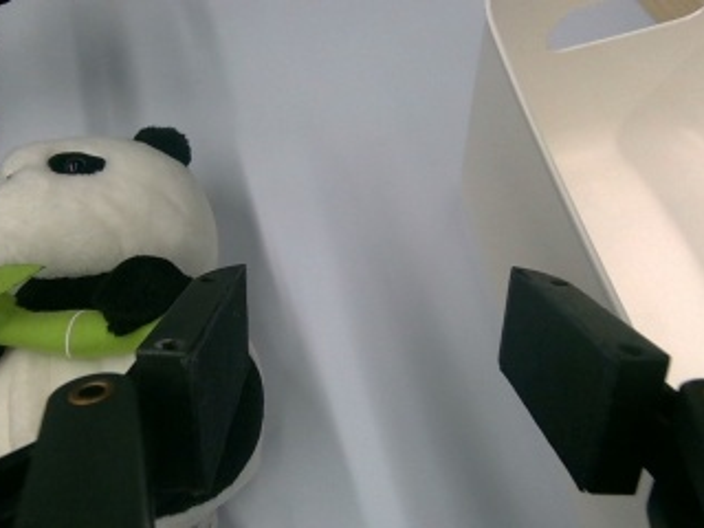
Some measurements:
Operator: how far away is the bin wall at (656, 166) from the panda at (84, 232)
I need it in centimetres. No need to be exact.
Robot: Roughly 33 cm.
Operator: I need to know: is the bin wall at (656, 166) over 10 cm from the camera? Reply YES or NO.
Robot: YES
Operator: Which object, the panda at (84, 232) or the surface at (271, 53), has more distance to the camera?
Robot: the surface at (271, 53)
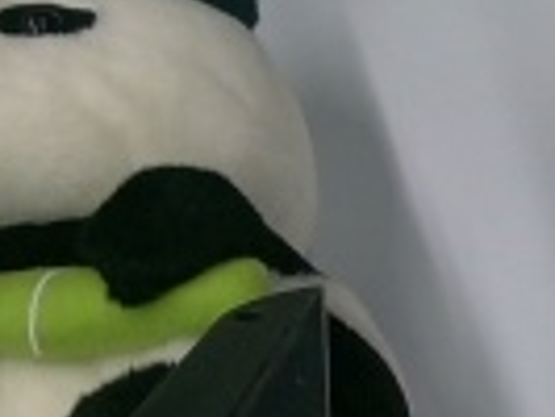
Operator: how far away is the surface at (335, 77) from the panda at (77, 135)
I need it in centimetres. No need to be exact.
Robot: Roughly 14 cm.
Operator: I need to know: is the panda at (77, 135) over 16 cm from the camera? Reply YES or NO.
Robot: YES
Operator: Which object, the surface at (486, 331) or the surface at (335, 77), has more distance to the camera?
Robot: the surface at (335, 77)
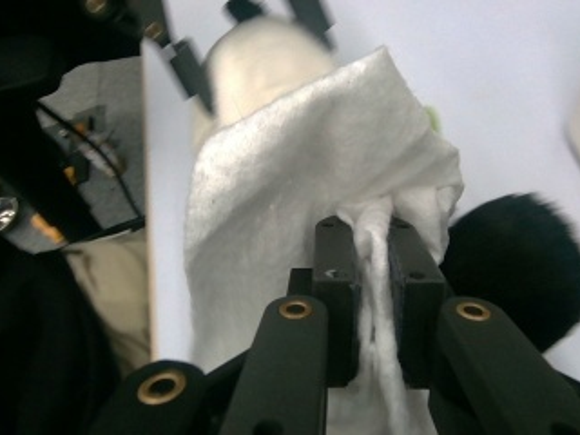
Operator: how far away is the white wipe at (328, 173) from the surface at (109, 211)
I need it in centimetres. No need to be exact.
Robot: Roughly 126 cm.
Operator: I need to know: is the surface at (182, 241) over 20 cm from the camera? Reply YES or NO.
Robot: YES
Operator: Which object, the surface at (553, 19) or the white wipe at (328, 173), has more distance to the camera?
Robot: the surface at (553, 19)
